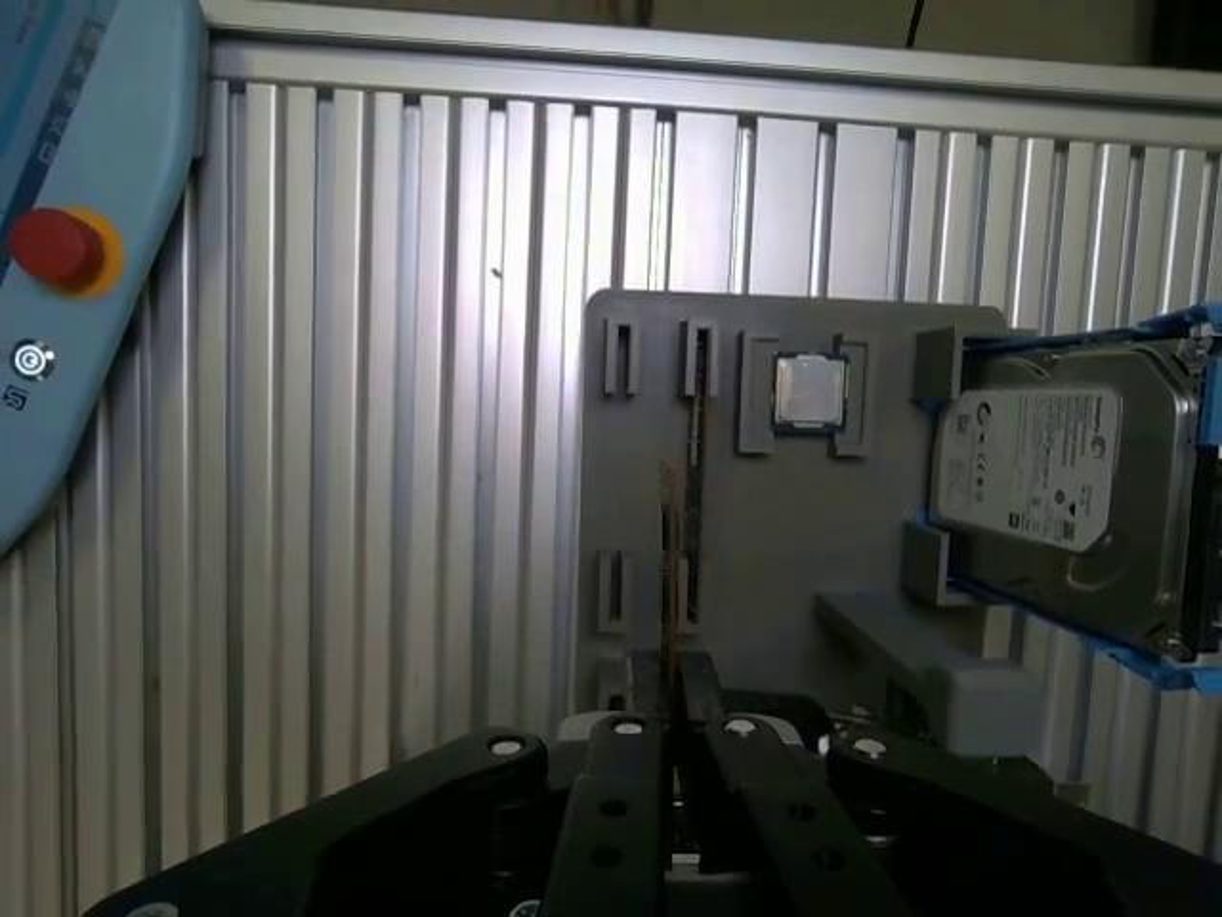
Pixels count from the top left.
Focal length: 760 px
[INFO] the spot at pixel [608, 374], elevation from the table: 2.7 cm
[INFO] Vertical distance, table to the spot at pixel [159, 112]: 3.2 cm
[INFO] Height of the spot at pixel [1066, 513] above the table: 10.8 cm
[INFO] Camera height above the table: 36.7 cm
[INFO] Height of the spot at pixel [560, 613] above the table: 0.0 cm
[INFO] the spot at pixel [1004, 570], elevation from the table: 7.5 cm
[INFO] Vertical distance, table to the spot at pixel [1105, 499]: 12.6 cm
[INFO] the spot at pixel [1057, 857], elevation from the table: 28.6 cm
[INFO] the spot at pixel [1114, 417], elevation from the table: 12.7 cm
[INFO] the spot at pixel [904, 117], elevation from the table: 0.0 cm
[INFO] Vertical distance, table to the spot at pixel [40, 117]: 3.2 cm
